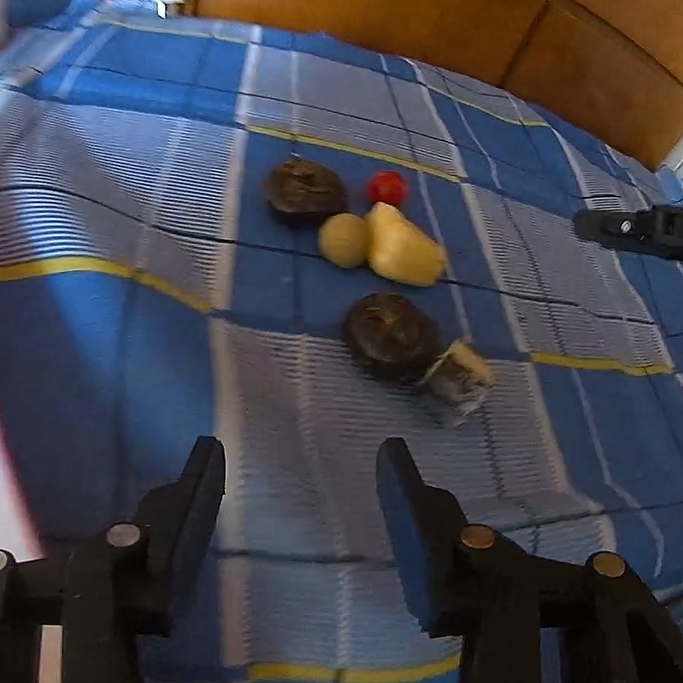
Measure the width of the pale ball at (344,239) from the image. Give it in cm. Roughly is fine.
Just about 3 cm.

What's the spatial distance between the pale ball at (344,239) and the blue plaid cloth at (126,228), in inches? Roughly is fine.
I'd say 4 in.

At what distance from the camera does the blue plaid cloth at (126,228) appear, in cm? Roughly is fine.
20 cm from the camera.

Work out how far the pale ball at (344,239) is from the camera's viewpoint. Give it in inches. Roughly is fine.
The depth is 9 in.

